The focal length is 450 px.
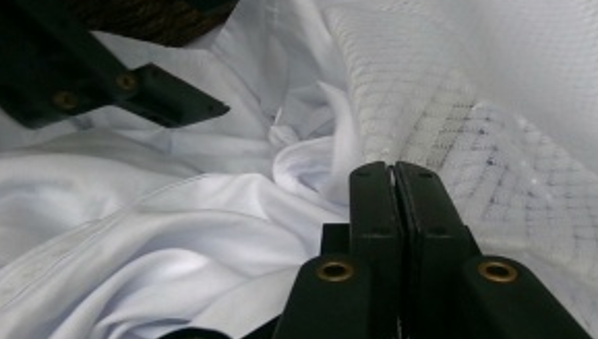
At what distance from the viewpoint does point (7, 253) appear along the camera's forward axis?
0.672ft

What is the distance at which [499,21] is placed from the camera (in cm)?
27.5

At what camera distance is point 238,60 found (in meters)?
0.238

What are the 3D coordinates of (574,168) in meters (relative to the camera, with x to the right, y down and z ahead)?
(0.135, -0.001, 0.207)

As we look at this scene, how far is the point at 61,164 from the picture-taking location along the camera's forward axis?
213mm

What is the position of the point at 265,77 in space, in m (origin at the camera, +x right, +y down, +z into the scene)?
(-0.016, -0.046, 0.228)

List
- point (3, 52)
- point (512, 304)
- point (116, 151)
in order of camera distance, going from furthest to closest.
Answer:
1. point (116, 151)
2. point (3, 52)
3. point (512, 304)

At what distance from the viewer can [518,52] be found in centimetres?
26.2

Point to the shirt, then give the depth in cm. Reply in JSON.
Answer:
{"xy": [121, 247], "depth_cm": 18.5}

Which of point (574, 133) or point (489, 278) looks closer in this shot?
point (489, 278)

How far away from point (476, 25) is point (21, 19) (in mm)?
238

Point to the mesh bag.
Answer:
(553,143)

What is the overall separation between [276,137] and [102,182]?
80 millimetres

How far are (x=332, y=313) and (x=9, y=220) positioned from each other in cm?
20.0

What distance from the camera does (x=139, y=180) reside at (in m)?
0.209

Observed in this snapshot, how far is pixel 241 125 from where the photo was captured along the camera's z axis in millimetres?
231

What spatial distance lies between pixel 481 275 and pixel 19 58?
5.91 inches

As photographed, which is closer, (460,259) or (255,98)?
(460,259)

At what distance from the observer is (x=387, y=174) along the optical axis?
10.3 centimetres
